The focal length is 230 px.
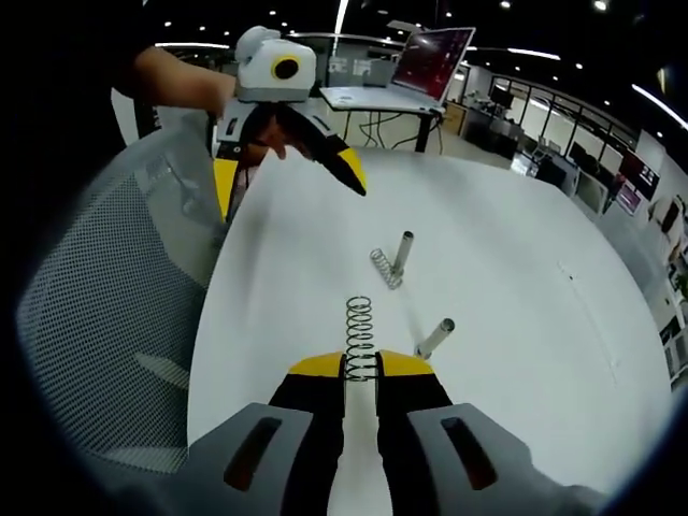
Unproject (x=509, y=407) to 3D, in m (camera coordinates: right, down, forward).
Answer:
(0.158, 0.155, 0.149)

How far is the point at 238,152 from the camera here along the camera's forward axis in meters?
0.16

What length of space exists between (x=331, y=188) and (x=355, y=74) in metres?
5.62

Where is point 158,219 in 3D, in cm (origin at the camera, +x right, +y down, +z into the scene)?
(-21.8, -3.9, 18.6)

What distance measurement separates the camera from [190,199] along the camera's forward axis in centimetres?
24.0

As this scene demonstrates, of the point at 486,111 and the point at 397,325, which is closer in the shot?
the point at 397,325

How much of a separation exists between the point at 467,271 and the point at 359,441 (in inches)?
9.53

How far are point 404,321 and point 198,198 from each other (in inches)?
11.90

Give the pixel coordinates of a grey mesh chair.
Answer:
(119, 302)

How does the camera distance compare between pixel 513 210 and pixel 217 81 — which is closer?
pixel 217 81

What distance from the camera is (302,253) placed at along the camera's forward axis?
0.28m

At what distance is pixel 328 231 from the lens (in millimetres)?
309

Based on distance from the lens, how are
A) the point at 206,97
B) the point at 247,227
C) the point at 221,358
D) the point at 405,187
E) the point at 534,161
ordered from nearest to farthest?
1. the point at 221,358
2. the point at 206,97
3. the point at 247,227
4. the point at 405,187
5. the point at 534,161

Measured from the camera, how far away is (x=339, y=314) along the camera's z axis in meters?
0.22

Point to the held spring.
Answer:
(360,328)

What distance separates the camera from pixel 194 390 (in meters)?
0.14

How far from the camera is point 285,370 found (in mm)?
174

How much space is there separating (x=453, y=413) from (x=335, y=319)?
0.17 metres

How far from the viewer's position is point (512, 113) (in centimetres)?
372.1
